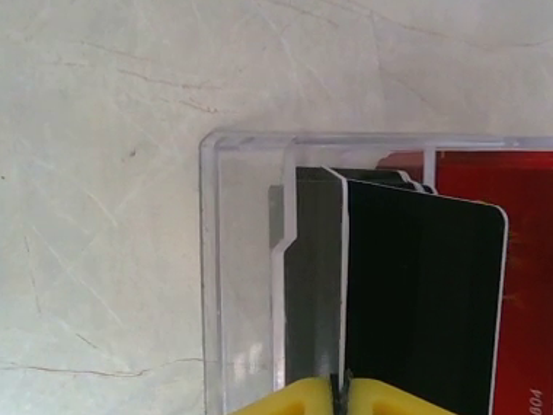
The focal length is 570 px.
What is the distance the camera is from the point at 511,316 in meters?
0.123

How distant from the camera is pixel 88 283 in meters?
0.172

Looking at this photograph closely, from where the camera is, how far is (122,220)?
17.2 cm

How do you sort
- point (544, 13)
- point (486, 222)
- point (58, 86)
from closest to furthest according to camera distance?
point (486, 222), point (58, 86), point (544, 13)

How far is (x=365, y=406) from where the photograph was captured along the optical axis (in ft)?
0.258

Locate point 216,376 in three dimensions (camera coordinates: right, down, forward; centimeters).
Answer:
(-1.8, 5.3, 18.2)

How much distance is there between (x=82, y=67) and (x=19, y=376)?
0.090 metres

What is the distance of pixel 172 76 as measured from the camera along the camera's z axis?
170 mm

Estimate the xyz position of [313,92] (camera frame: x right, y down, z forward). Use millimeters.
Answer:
(12, -36, 178)

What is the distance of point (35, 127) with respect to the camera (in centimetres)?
16.6

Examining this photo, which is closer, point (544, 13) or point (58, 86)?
point (58, 86)

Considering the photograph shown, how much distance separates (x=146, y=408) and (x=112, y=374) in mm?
15

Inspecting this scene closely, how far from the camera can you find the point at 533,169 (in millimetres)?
118

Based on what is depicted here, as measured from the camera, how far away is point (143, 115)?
0.558 feet

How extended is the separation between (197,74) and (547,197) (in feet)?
0.344

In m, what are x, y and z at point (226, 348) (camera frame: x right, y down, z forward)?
(-0.015, 0.044, 0.181)

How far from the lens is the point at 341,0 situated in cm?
17.7

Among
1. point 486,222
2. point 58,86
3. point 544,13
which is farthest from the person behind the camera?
point 544,13

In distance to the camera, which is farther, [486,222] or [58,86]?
[58,86]

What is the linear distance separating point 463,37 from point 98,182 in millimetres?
125

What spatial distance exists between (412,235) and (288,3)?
3.90 inches

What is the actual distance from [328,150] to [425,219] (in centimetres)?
8.0

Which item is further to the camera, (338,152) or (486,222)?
(338,152)
